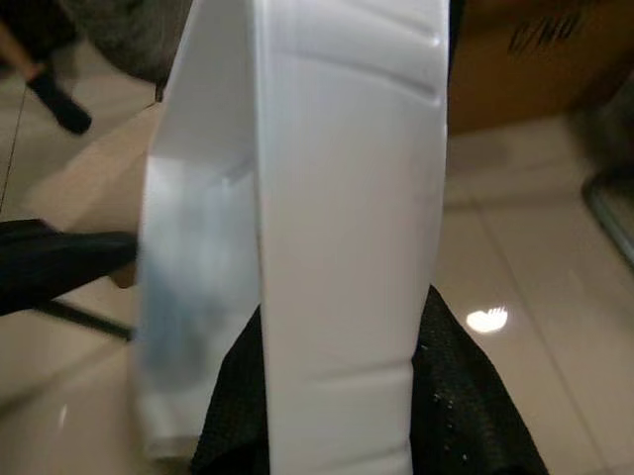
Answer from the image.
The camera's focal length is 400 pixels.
Input: Give the depth of the spot at <159, 203> relative to the camera. In cm, please.
Output: 17.9
Input: Which is at less depth: the spot at <500, 229> or the spot at <160, 162>?
Output: spot at <160, 162>
Input: If I drew a straight line from the spot at <580, 71> to the spot at <159, 203>, how long would it be (cm)?
Output: 100.4
Input: Is the spot at <400, 418> at a shallower depth than the spot at <546, 25>?
Output: Yes.
Input: how far away is the spot at <580, 71> from the camera in this shot
In cm, please.
Output: 85.8
Input: What is the depth value of the spot at <553, 123> (cm)?
Output: 96.5
